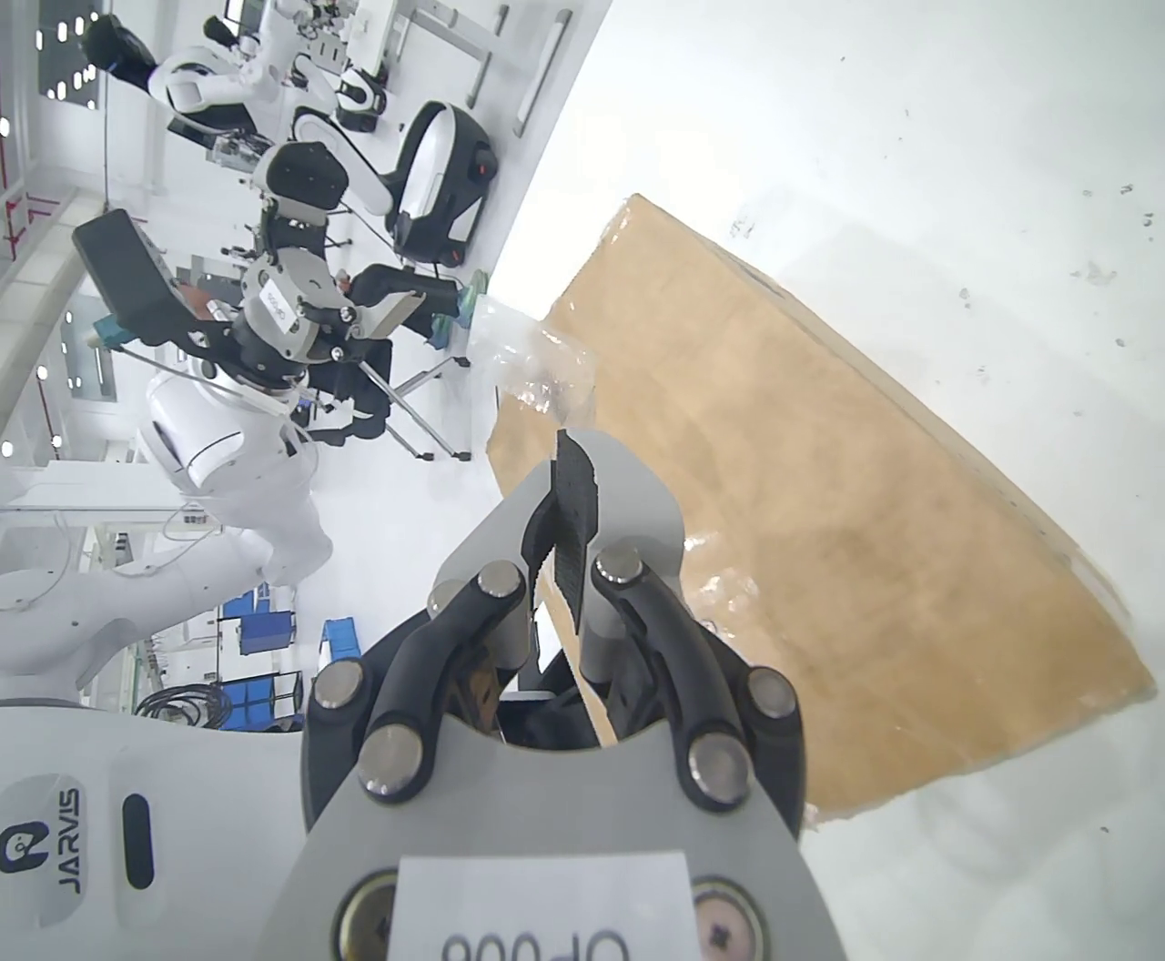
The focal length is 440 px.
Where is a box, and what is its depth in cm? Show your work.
Position in the image: (820, 564)
Endpoints: (671, 215), (1000, 760)
Span in the image = sqrt((1000 - 671)^2 + (760 - 215)^2) = 637 px
True span ≈ 26.3 cm
Distance from the camera = focal length * true span / span in the image = 440 * 26.3 / 637 = 18.2 cm
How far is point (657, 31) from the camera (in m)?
0.454
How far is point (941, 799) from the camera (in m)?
0.247
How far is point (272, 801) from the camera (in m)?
0.406
